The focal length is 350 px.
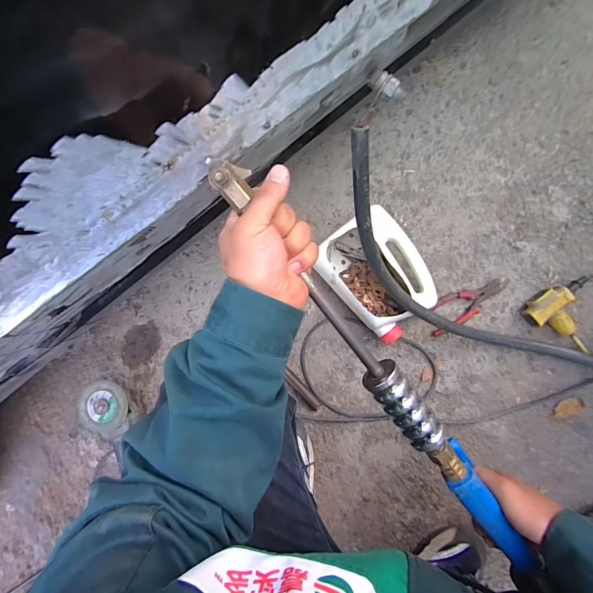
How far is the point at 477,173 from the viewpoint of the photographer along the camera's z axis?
73.6cm

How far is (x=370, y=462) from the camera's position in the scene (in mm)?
696

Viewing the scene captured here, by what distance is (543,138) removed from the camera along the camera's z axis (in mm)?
728

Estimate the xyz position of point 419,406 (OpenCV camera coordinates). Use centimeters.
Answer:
(13.2, 11.8, 37.5)

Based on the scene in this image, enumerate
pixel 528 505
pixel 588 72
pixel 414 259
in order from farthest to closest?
pixel 588 72 → pixel 414 259 → pixel 528 505

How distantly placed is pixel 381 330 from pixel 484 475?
0.29m

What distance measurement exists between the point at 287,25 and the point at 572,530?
0.55m

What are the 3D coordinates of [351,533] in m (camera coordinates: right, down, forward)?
(0.108, 0.463, 0.682)

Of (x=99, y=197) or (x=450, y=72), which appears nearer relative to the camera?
(x=99, y=197)

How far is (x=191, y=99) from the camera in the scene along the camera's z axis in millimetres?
259

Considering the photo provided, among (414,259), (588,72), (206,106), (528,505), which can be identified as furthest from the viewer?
(588,72)

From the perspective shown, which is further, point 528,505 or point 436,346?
point 436,346

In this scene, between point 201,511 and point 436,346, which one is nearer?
point 201,511

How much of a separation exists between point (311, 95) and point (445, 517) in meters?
0.75

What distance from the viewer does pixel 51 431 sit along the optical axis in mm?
788

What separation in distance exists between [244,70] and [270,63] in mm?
24

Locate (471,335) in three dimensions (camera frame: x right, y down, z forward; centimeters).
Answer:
(33.6, 7.6, 67.0)

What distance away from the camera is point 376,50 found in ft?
1.14

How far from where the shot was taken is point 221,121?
0.968 ft

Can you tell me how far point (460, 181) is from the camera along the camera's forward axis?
0.74 meters

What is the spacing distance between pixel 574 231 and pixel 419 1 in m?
0.60

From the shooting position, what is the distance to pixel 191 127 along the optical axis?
281 mm

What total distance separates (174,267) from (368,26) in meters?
0.60
